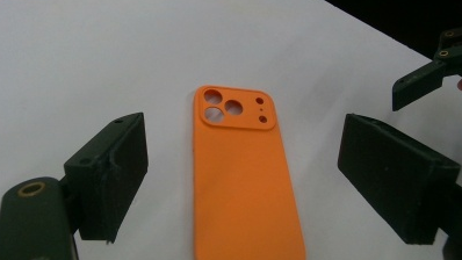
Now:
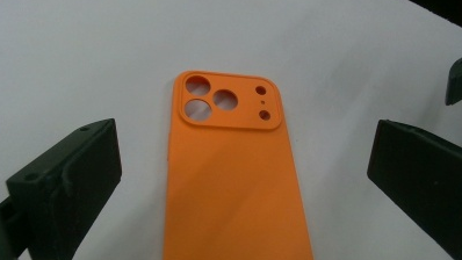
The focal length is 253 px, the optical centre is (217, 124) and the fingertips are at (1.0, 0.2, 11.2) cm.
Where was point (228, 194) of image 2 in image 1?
[238, 176]
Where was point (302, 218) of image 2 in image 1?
[291, 196]
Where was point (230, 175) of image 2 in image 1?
[239, 162]
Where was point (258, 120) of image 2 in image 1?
[258, 122]
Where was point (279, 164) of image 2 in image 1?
[274, 155]
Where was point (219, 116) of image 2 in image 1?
[230, 119]
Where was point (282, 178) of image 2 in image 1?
[276, 165]
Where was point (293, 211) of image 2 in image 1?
[284, 191]
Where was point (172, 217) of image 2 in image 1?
[199, 192]
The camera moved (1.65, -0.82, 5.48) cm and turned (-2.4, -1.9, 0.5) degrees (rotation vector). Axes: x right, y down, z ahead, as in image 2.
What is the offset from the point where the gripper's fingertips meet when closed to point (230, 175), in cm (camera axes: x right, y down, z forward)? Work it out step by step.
Match in image 1: (239, 162)
Lens distortion: small
Corrected for the turn = (239, 162) rotated by (2.4, 1.9, -0.5) degrees = (248, 151)
Disparity in y = 151 - 175 = -24 px
Pixels from centre = 151 - 124 = 27 px
Depth = (focal length * move down - pixels from centre * move ahead) / disparity = (253 * (-0.82) - 27 * 5.48) / (-24) = (-207.46 - 147.96) / (-24) = -355.42 / (-24) = 14.8 cm
Right of the camera = (x - centre x) * depth / focal length = (230 - 217) * 14.8 / 253 = 0.8 cm
Down from the camera = (y - centre y) * depth / focal length = (175 - 124) * 14.8 / 253 = 3.0 cm
Offset = (right, down, depth) - fingertips = (0.8, 3.0, 14.8) - (1.0, 0.2, 11.2) = (-0.2, 2.8, 3.6) cm
Between the fingers? no
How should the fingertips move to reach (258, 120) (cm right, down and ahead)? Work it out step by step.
Match in image 1: (258, 122)
Lens distortion: small
Corrected for the turn = (258, 122) rotated by (2.4, 1.9, -0.5) degrees = (267, 111)
Disparity in x = 267 - 258 = 9 px, too small to triangulate
Estimated depth: about 16.3 cm
Right of the camera = (x - centre x) * depth / focal length = (258 - 217) * 16.3 / 253 = 2.6 cm
Down from the camera = (y - centre y) * depth / focal length = (120 - 124) * 16.3 / 253 = -0.3 cm
Offset = (right, down, depth) - fingertips = (2.6, -0.3, 16.3) - (1.0, 0.2, 11.2) = (1.6, -0.5, 5.1) cm
Between the fingers? no
